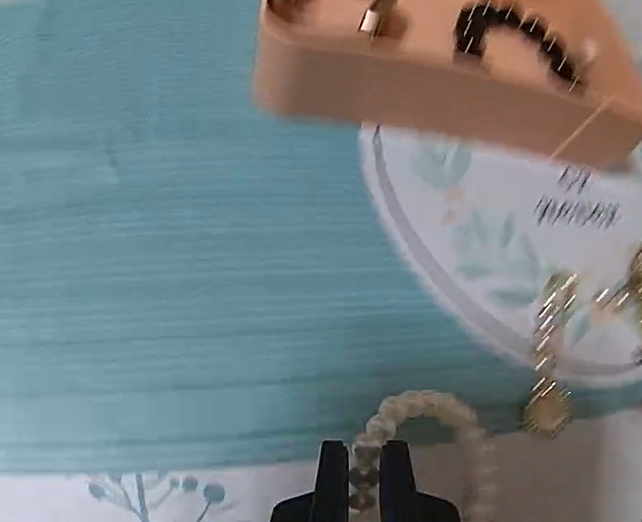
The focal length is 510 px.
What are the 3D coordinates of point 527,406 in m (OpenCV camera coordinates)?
(0.077, 0.053, 0.172)

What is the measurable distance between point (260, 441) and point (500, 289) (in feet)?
0.357

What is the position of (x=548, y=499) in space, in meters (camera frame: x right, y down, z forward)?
(0.085, 0.087, 0.161)

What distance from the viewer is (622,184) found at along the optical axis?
23.4 centimetres

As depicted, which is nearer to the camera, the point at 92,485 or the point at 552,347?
the point at 92,485

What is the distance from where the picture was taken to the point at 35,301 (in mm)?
157

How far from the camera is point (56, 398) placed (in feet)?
0.480

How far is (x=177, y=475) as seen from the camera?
144mm

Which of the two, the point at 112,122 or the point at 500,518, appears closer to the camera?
the point at 500,518

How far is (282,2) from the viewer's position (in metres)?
0.222

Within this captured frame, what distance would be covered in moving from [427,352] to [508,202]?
8.1cm

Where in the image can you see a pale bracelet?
(443,421)

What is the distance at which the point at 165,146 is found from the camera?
0.190m

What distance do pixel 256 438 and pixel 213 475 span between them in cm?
1.8

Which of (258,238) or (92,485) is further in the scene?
(258,238)

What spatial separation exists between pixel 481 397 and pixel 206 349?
9.8cm

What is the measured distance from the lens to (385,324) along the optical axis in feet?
0.580

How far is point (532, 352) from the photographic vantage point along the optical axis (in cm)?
18.3
